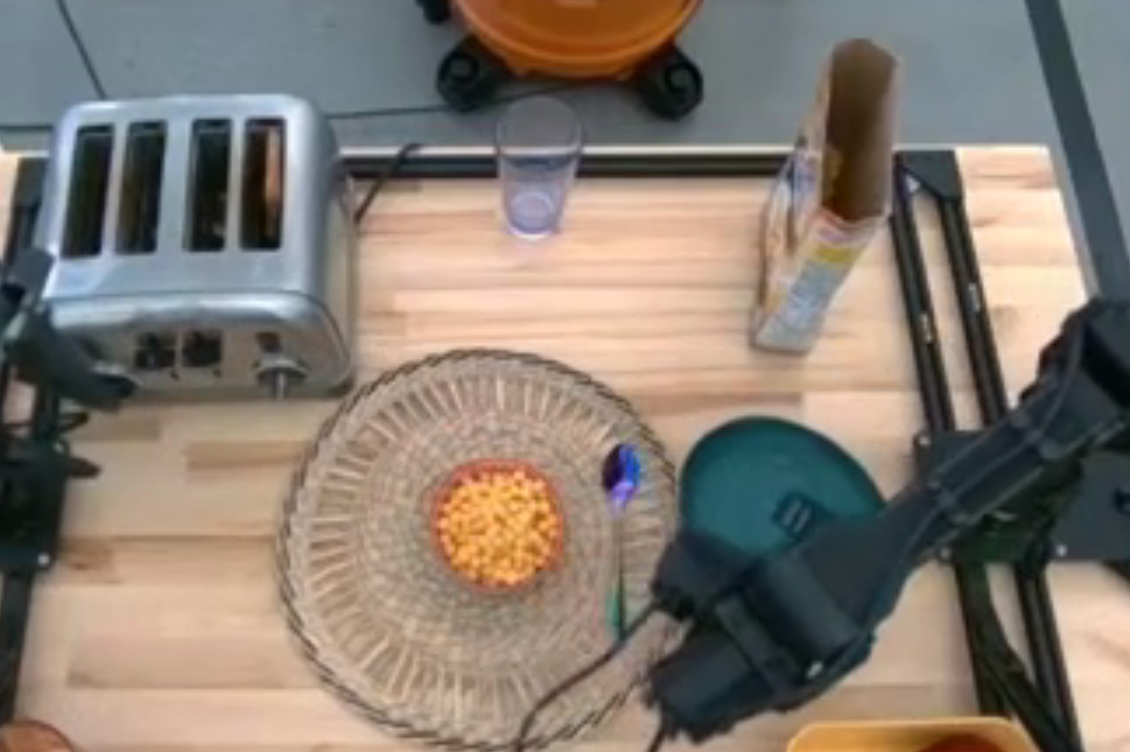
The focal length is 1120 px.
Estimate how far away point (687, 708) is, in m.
0.68
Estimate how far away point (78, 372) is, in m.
0.67
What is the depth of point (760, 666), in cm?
67.1
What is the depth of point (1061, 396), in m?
0.62
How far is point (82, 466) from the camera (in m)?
0.65
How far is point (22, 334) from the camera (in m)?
0.66
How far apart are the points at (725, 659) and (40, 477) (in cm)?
42.6
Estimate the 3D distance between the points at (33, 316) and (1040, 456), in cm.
59.0
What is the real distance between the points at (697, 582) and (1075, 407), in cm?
27.9
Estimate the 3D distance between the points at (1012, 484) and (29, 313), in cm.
58.3
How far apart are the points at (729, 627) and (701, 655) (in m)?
0.03
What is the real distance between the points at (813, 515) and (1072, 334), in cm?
22.8
